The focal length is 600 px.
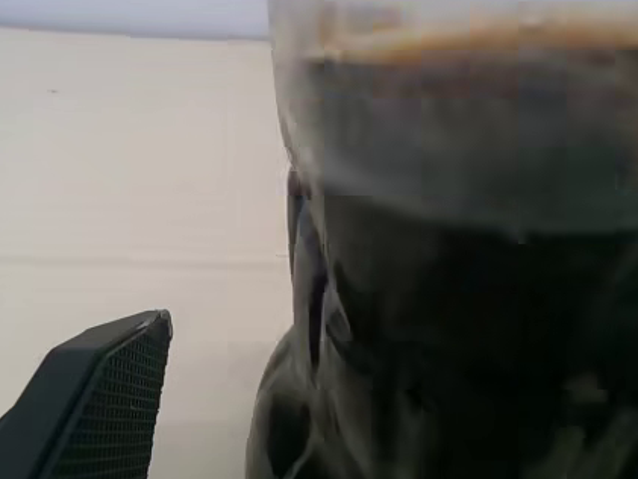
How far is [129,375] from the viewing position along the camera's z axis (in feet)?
0.27

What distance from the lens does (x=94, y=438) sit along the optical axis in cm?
6.9

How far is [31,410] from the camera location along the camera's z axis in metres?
0.07

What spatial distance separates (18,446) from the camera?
61mm

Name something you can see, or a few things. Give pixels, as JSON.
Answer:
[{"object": "dark drink", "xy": [491, 225]}]

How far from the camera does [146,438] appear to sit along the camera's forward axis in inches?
3.36

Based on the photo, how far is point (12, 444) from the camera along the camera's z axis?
0.06m
